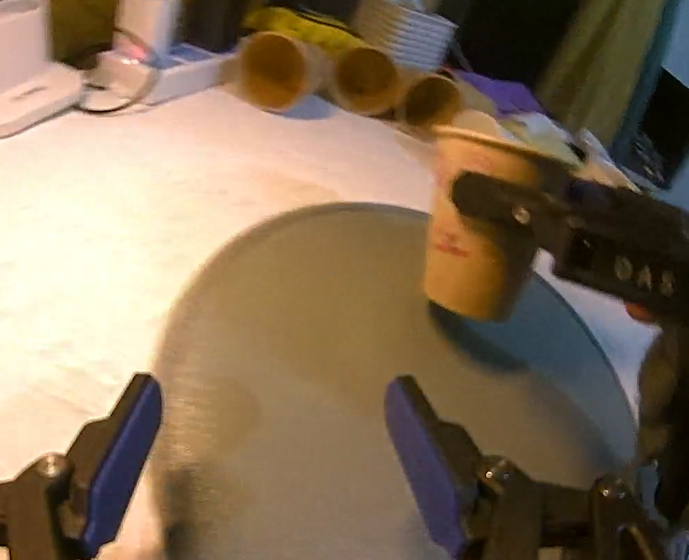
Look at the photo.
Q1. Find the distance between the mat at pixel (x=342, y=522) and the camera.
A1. about 13.7 centimeters

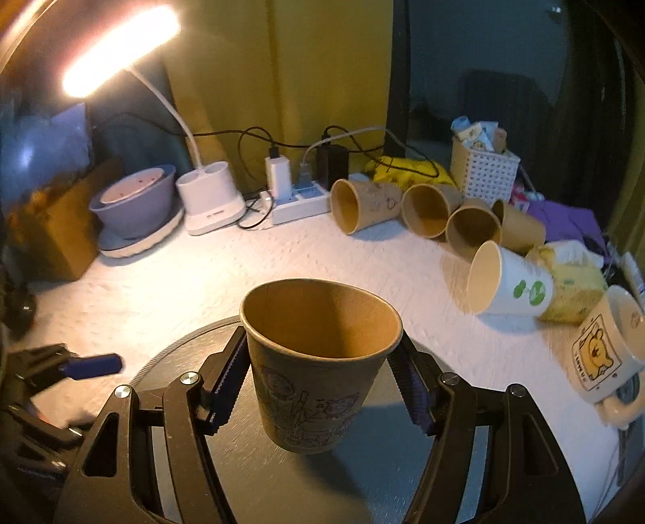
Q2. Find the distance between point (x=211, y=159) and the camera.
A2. about 35.2 centimeters

